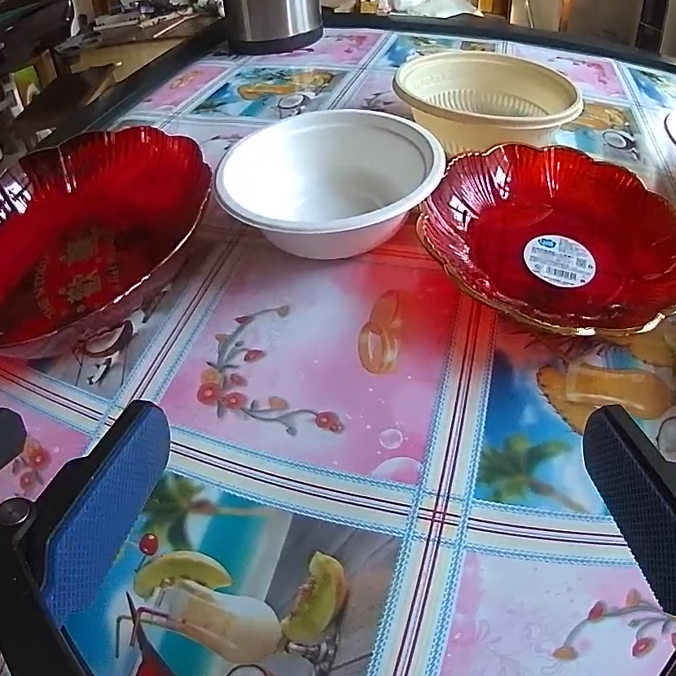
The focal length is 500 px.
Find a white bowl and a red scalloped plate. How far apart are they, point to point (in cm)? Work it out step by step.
White bowl: at (325, 182), depth ≈ 33.2 cm
Red scalloped plate: at (49, 256), depth ≈ 29.1 cm
Offset across the image ≈ 19.5 cm
Depth offset = 33.2 − 29.1 = 4.1 cm
Distance = √(offset across the image² + depth offset²) = √(19.5² + 4.1²) = 19.9 cm
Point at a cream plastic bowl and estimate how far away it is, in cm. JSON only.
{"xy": [497, 84], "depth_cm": 41.1}
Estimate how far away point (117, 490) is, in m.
0.082
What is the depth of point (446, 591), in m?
0.155
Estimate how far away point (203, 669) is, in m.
0.130
